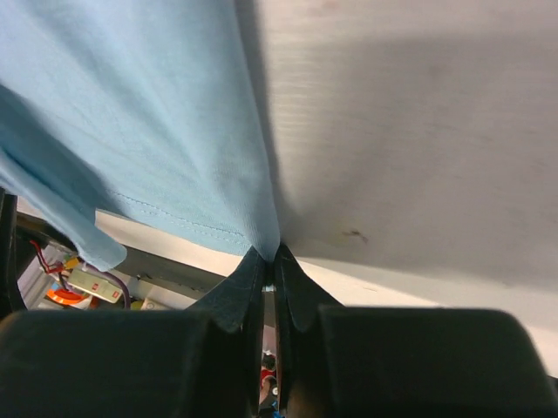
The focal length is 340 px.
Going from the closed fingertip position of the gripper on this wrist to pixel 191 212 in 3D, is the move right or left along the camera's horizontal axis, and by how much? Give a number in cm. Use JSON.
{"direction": "left", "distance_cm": 3.3}

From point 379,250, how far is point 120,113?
3.46 inches

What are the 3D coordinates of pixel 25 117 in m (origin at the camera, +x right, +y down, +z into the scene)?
(-0.094, -0.034, 0.126)

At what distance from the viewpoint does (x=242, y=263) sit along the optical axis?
11.6 cm

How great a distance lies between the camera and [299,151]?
79 millimetres

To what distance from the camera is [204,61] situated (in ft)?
0.217

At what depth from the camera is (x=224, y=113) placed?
0.254ft

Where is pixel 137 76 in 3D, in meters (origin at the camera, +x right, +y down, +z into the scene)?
(-0.033, -0.031, 0.080)

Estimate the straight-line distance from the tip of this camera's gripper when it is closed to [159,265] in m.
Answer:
0.181

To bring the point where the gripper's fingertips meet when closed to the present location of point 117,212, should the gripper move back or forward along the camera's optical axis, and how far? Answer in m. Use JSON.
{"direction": "forward", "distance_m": 0.035}

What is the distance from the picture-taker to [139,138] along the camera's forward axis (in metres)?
0.107

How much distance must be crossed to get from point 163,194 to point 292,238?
0.056 metres

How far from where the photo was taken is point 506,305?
0.107 m

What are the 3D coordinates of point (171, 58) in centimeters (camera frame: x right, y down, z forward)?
(-2.1, -3.0, 6.9)

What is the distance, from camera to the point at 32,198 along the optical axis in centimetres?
16.9

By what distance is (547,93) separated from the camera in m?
0.048

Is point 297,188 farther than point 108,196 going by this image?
No

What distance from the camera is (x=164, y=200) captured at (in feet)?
0.472

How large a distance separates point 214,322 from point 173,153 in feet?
0.260

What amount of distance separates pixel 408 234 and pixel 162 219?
4.51 inches

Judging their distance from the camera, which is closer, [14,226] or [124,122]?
[124,122]

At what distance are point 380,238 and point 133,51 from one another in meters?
0.079

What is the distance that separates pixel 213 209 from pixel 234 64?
0.243 ft

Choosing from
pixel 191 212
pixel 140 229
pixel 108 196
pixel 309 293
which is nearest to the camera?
pixel 309 293

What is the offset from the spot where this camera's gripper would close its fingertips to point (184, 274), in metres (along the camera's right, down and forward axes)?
(-0.076, 0.038, 0.141)

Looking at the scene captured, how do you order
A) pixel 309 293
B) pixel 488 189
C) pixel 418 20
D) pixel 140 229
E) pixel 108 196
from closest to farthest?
1. pixel 418 20
2. pixel 488 189
3. pixel 309 293
4. pixel 108 196
5. pixel 140 229
